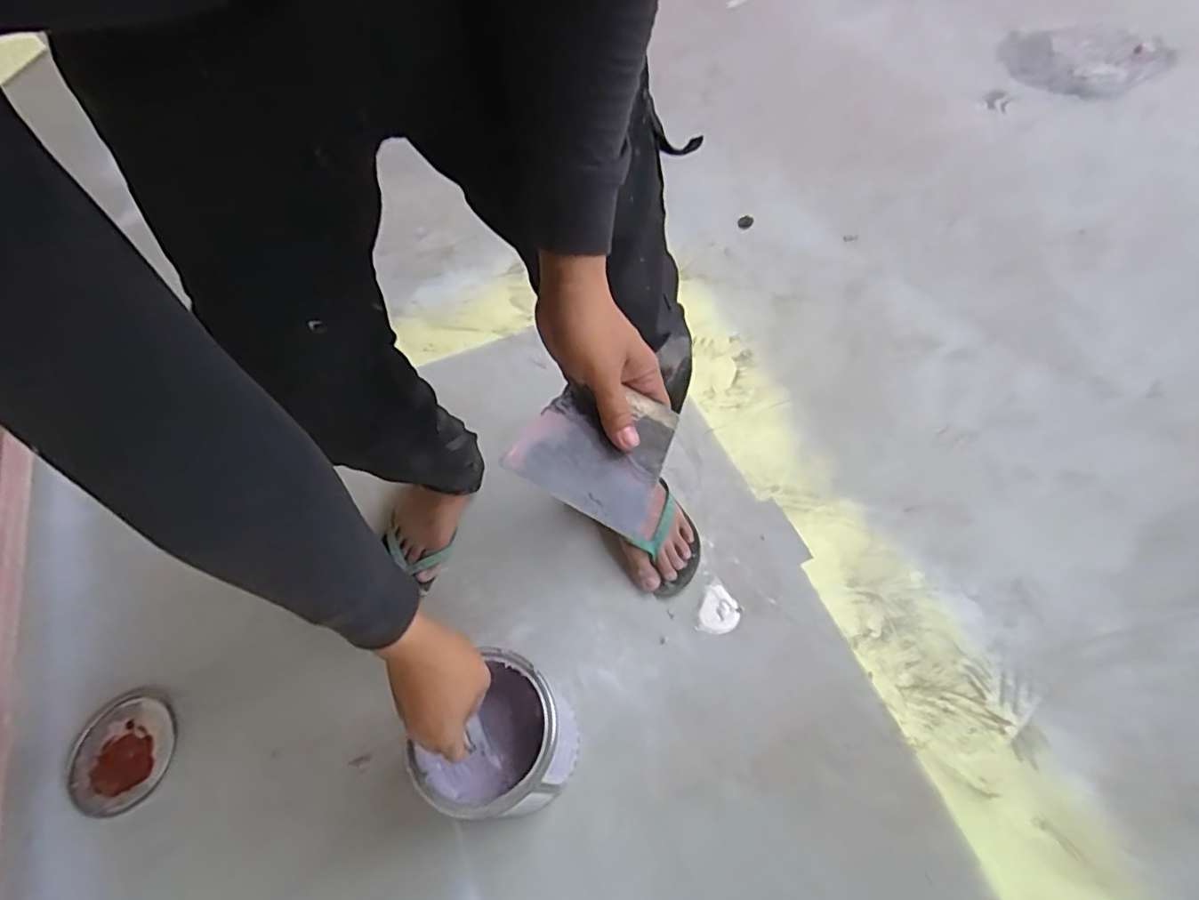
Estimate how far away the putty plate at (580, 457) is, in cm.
44.5
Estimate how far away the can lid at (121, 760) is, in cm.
85.0
